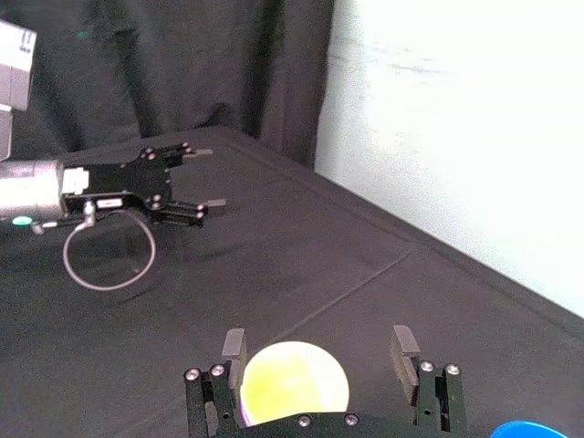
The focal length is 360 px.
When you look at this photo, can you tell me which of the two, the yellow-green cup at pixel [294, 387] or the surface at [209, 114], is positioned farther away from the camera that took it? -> surface at [209, 114]
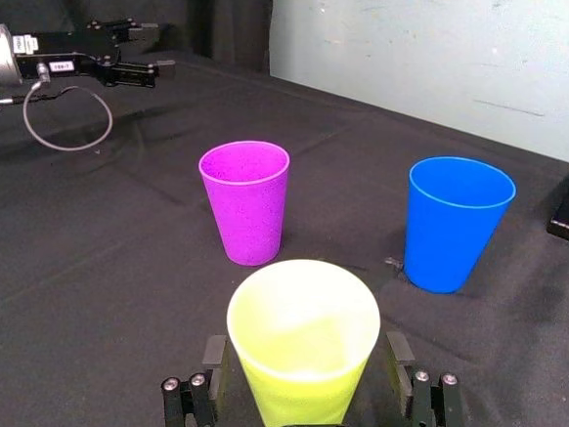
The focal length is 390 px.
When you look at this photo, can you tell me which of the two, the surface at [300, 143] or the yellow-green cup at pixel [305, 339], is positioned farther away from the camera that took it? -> surface at [300, 143]
